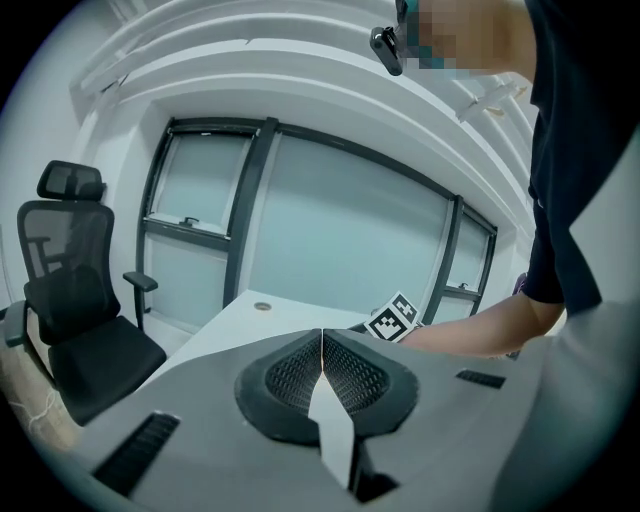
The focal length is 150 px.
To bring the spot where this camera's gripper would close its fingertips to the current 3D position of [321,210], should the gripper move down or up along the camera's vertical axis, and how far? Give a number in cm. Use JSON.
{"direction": "up", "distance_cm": 36.2}

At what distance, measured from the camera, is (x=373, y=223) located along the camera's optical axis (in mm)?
1085

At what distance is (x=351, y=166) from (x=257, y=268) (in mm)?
1014

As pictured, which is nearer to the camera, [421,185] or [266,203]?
[266,203]

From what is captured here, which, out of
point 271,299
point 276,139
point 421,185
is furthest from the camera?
point 421,185

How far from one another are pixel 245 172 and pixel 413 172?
4.128ft

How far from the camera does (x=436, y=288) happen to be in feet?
3.89

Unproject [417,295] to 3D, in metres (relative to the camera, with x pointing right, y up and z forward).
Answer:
(0.891, -0.378, 1.231)

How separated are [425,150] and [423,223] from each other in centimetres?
60.4

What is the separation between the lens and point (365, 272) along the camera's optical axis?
1128 millimetres

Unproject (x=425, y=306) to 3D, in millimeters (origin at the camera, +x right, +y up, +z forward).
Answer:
(1002, -499, 1238)

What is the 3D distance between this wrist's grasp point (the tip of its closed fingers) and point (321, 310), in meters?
0.58

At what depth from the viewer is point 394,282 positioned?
3.854 feet

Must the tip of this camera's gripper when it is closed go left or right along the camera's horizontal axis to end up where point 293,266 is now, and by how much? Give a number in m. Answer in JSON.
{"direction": "left", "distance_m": 0.203}

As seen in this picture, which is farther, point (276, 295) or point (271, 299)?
point (276, 295)

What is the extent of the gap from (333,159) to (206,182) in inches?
37.38

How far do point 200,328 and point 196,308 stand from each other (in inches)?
7.87

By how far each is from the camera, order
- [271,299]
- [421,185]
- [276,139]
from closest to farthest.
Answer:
[271,299], [276,139], [421,185]

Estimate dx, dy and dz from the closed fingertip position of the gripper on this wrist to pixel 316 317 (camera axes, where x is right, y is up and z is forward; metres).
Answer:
(-0.026, -0.201, 0.473)

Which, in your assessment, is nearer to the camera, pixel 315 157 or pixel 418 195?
pixel 315 157

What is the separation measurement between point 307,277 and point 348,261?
323mm

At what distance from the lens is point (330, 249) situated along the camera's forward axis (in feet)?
3.52

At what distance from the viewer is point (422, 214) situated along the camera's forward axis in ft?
3.70

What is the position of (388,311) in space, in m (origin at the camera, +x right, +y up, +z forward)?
(0.128, -0.108, 0.263)

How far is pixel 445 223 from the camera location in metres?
1.17

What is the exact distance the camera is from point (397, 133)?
0.70m

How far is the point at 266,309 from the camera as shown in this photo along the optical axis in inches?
21.17
